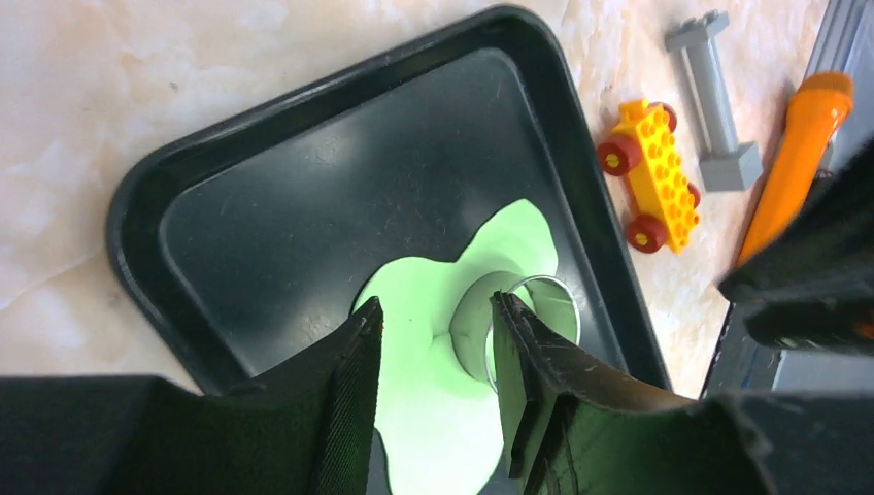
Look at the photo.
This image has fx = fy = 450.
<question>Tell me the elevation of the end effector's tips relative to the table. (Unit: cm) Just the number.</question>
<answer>8.6</answer>
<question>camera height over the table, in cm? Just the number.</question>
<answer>21.1</answer>
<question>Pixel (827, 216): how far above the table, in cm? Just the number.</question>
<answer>14.7</answer>
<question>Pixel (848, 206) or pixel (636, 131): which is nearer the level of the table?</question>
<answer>pixel (636, 131)</answer>
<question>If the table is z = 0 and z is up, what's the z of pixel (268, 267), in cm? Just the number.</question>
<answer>0.0</answer>
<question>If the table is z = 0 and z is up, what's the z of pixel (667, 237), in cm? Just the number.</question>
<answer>2.6</answer>
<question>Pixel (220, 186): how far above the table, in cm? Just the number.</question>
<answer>0.0</answer>
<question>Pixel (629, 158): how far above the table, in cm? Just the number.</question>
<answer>2.5</answer>
